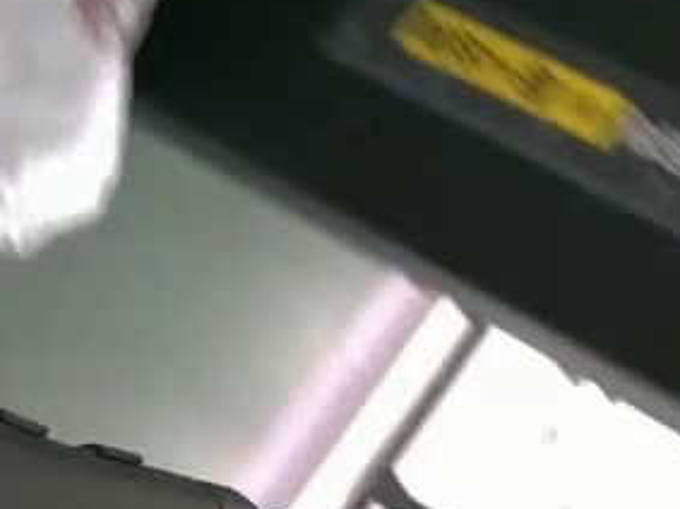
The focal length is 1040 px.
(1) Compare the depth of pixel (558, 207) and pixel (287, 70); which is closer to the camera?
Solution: Pixel (558, 207).
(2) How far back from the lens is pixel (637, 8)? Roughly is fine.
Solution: 37 centimeters.
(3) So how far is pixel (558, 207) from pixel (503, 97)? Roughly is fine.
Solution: 5 centimeters.
